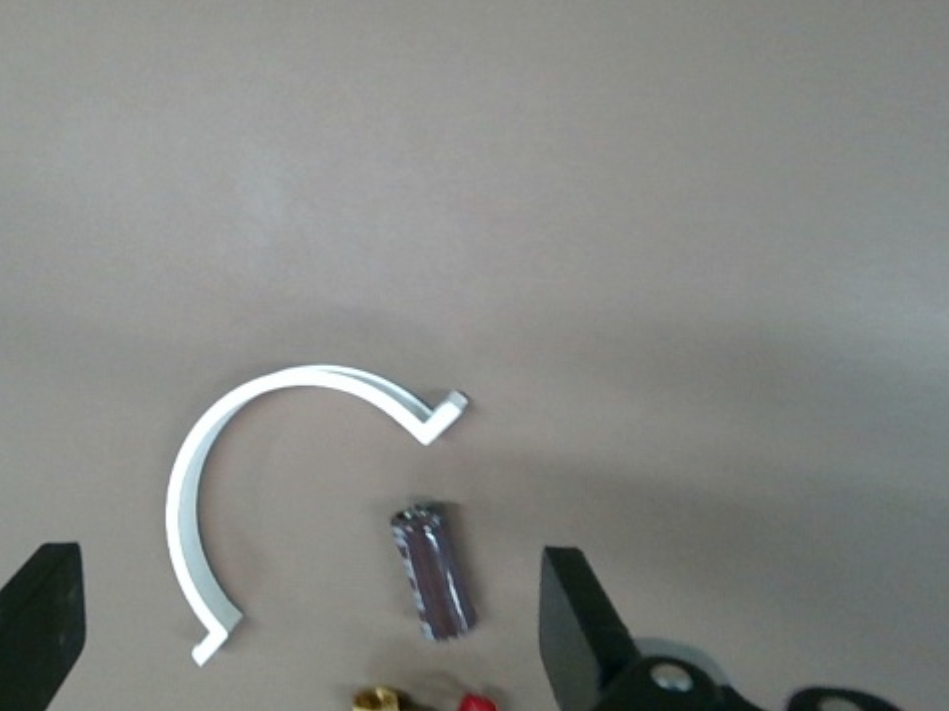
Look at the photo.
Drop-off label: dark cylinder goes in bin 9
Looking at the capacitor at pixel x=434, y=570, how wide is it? roughly 2.8 centimeters
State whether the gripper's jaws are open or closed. The gripper's jaws are open.
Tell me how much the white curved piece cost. I can't tell its cost from a photo.
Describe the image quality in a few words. Slightly soft and grainy.
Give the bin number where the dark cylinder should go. The dark cylinder should go in bin 9.
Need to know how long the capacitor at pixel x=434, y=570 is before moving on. roughly 6.6 centimeters
